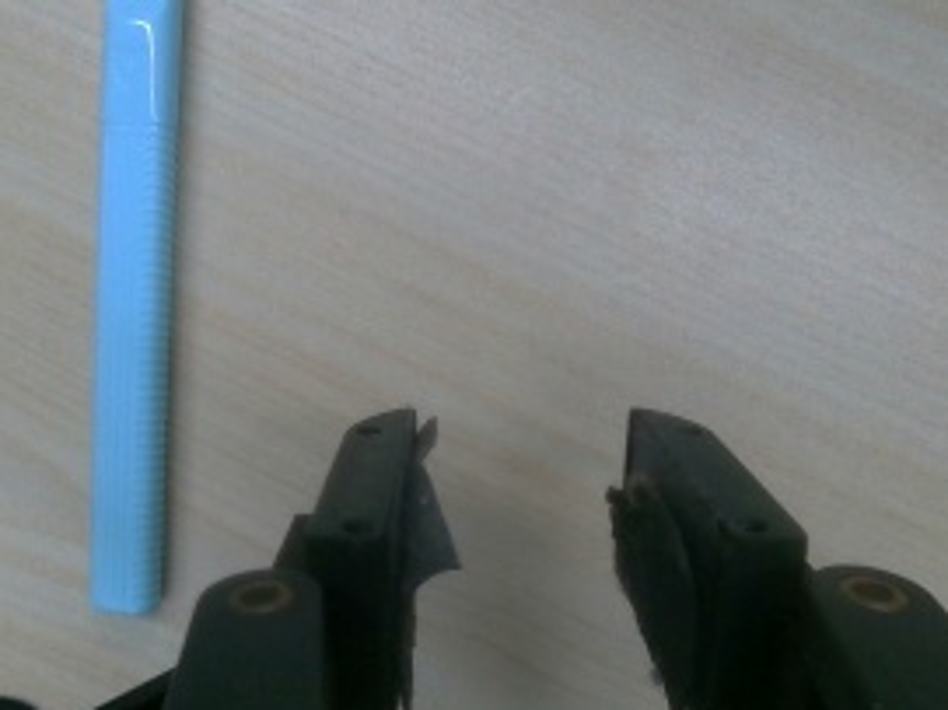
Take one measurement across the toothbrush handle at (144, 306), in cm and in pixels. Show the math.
Actual size ≈ 1.3 cm
Edges: (96, 305), (172, 308)
Apparent size = √((172 - 96)² + (308 - 305)²) = 76 px
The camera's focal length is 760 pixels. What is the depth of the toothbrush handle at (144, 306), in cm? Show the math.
Distance from the camera = focal length · actual size / apparent size = 760 · 1.3 / 76 = 13.0 cm
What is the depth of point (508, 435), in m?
0.142
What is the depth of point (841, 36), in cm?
12.9
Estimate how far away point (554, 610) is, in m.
0.147
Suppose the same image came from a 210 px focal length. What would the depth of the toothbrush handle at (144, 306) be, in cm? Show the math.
Distance from the camera = focal length · actual size / apparent size = 210 · 1.3 / 76 = 3.6 cm
